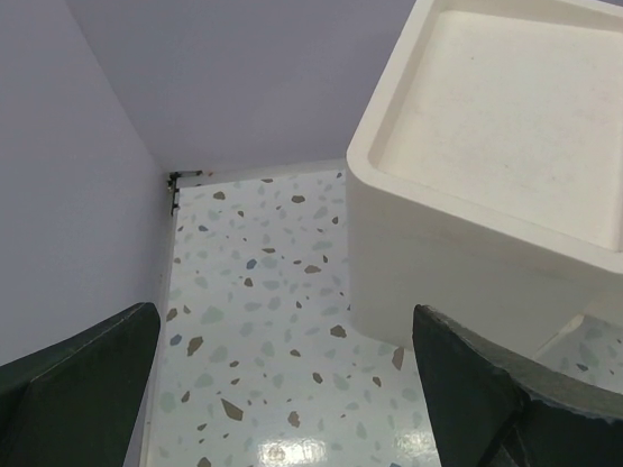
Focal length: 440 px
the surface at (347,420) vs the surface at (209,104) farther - the surface at (209,104)
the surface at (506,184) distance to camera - 30.8 cm
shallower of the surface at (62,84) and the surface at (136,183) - the surface at (62,84)
